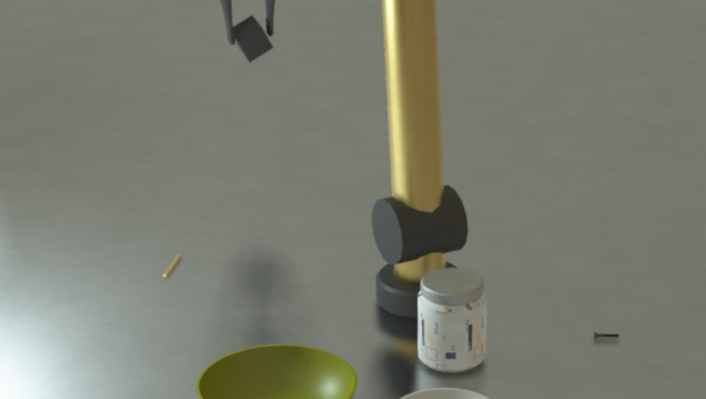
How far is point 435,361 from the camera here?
2.140 meters

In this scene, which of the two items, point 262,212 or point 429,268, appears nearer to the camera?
point 429,268

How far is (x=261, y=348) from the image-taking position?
2112 mm

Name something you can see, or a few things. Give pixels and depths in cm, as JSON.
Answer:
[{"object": "jar", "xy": [451, 320], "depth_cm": 211.2}]

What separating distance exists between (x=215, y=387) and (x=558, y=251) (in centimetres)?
57.5

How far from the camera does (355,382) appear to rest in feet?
6.670

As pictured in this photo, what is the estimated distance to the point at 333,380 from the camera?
208.3cm

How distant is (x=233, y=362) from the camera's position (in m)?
2.098

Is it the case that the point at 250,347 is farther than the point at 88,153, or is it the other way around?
the point at 88,153

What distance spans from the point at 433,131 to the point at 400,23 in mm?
139

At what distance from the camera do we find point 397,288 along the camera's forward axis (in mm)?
2269

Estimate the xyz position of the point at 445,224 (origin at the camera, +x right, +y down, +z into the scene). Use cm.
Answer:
(11.1, 3.0, 224.4)

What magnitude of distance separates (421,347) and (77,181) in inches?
28.89

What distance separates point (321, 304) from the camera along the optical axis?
2309mm

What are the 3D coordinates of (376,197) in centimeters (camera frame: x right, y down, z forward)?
(3.3, -0.3, 260.7)

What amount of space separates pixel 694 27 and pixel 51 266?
4.416ft

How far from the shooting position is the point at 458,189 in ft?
8.616

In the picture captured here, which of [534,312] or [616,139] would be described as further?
[616,139]
